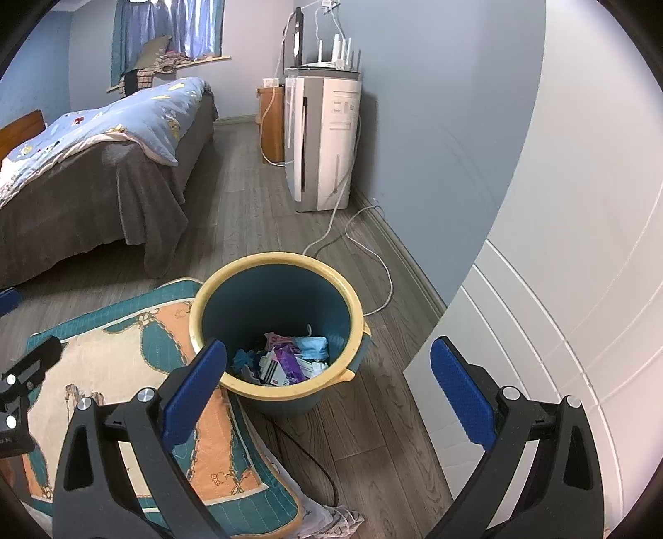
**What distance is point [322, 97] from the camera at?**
74.0 cm

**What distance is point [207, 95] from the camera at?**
143.3 cm

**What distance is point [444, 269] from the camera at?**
62.3 cm

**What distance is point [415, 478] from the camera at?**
37.8 cm

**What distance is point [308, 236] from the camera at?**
93.4 cm

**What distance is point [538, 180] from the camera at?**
19.0 cm

